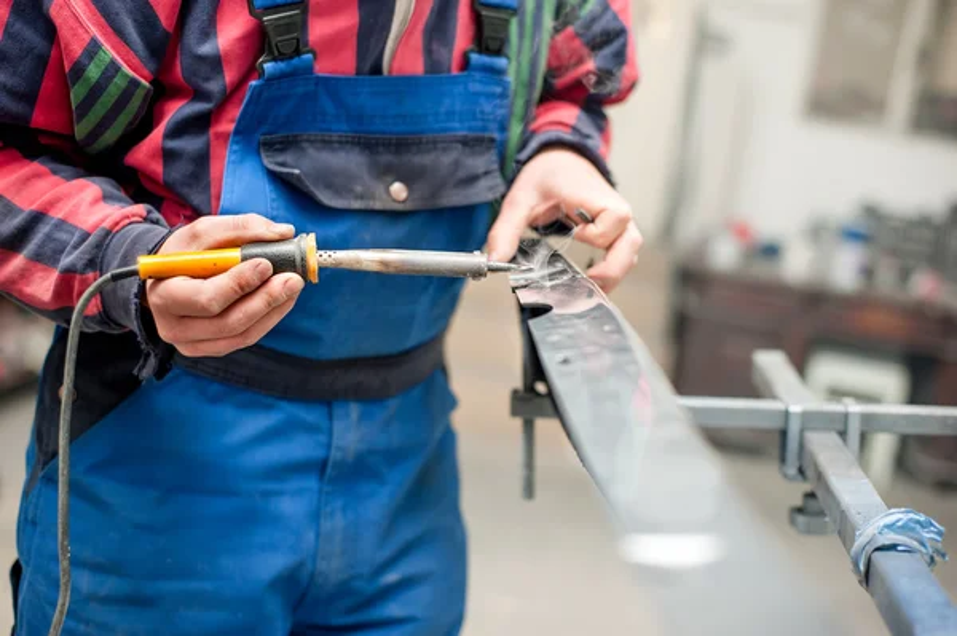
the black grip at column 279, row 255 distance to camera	102cm
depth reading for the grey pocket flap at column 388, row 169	116cm
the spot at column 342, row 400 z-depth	122cm
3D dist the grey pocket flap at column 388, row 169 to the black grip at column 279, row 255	18cm
